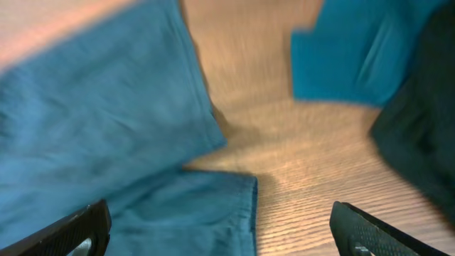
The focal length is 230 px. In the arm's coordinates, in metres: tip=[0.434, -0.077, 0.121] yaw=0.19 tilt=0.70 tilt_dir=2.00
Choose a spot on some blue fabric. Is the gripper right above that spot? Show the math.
Blue fabric: pixel (108, 121)
Spot straight below the gripper: (251, 198)
Error right in the image ≈ -0.175 m
Error up in the image ≈ 0.087 m
Image right, in the arm's axes = (cos(yaw), sin(yaw)) = (cos(0.19), sin(0.19)) = (0.982, 0.189)
Image up, in the arm's axes = (-sin(yaw), cos(yaw)) = (-0.189, 0.982)
Move = error right × image right + error up × image up = -0.175 × (0.982, 0.189) + 0.087 × (-0.189, 0.982) = (-0.188, 0.052) m
Target = tip + move = (0.434, -0.077) + (-0.188, 0.052) = (0.246, -0.025) m
Length of the move = √((-0.188)² + 0.052²) = 0.195 m
Lined up (within 0.02 m)? 0.195 ≥ 0.02, so no
